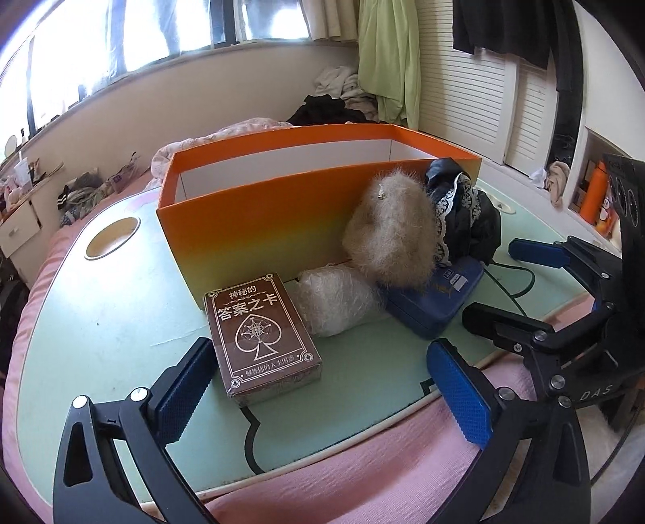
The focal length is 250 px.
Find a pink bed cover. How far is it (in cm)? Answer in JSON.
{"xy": [397, 475], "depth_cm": 6.9}
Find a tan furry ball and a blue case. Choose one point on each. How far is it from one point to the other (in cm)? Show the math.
Tan furry ball: at (390, 237), depth: about 9.8 cm
Blue case: at (426, 312), depth: about 11.3 cm
Offset in the image plane: about 4.1 cm
Depth offset = 11.3 - 9.8 = 1.5 cm
Total distance = sqrt(offset in the image plane^2 + depth offset^2) = sqrt(4.1^2 + 1.5^2) = 4.4 cm
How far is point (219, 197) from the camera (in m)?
0.093
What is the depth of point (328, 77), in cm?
107.0
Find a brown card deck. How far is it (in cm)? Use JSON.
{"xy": [267, 355], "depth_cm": 9.4}
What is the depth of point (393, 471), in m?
0.071
